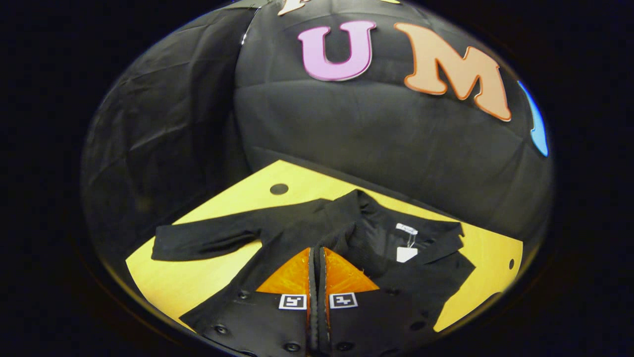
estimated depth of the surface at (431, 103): 12 inches.
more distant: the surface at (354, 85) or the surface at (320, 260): The surface at (354, 85).
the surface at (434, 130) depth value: 14 inches.
